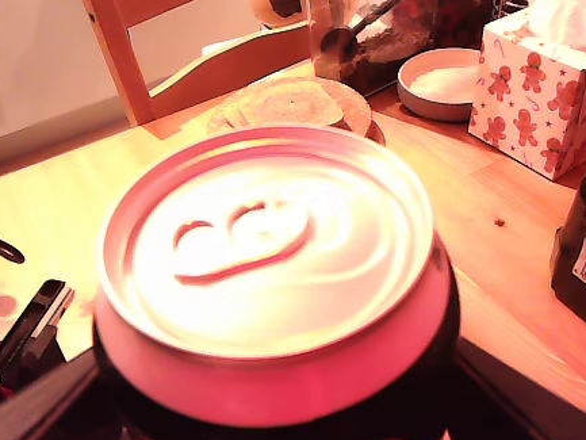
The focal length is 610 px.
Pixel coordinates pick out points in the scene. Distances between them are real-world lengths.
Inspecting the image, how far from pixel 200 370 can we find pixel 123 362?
0.61 inches

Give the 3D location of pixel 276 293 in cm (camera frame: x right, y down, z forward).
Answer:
(-0.2, 1.1, 9.3)

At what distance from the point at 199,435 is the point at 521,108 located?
57.7 cm

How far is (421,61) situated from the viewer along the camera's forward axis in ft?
2.447

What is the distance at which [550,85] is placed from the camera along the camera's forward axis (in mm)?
559

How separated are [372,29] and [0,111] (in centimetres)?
141.7

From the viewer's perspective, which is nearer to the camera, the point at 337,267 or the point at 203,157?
the point at 337,267

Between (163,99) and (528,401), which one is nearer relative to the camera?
(528,401)

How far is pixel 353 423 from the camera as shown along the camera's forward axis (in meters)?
0.089

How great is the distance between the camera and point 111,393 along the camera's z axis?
10.2 cm

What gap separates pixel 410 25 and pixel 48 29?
1300 millimetres

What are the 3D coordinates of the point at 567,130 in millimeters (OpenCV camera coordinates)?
(250, -81, 568)

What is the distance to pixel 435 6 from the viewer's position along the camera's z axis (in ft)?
2.490

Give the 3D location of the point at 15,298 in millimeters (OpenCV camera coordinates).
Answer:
(-253, 72, 554)

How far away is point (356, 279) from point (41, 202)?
2.063ft

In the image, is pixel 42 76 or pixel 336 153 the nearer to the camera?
pixel 336 153

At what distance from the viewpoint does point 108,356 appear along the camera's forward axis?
99mm

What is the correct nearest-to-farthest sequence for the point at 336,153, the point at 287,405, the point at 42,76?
the point at 287,405 < the point at 336,153 < the point at 42,76

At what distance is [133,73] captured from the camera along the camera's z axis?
0.728 meters

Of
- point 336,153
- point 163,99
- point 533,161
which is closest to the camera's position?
point 336,153

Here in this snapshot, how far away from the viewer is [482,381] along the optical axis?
10.8cm

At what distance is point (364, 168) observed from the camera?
111 mm

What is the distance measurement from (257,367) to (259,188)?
3.6cm
